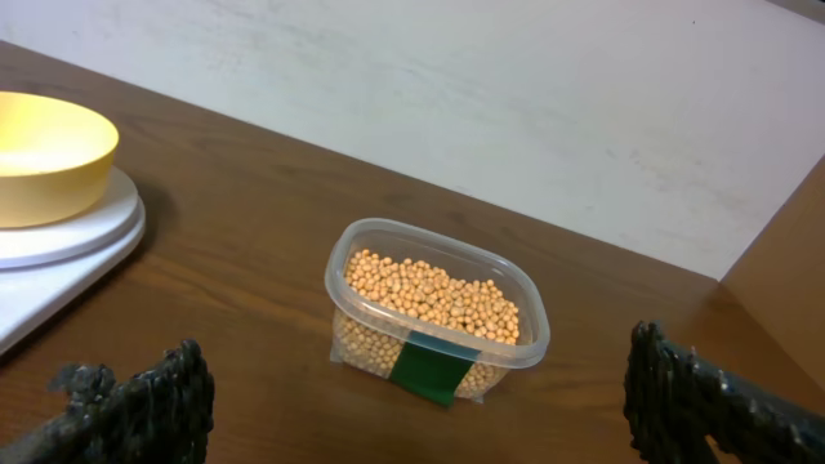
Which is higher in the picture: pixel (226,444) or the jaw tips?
the jaw tips
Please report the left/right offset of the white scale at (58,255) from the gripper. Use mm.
222 to the left
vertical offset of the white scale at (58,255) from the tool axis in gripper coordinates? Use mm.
53 down
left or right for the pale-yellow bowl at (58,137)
left
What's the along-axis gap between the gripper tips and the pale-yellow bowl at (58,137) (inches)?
9.4
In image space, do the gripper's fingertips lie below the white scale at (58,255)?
yes
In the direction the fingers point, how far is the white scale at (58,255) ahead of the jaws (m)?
0.158
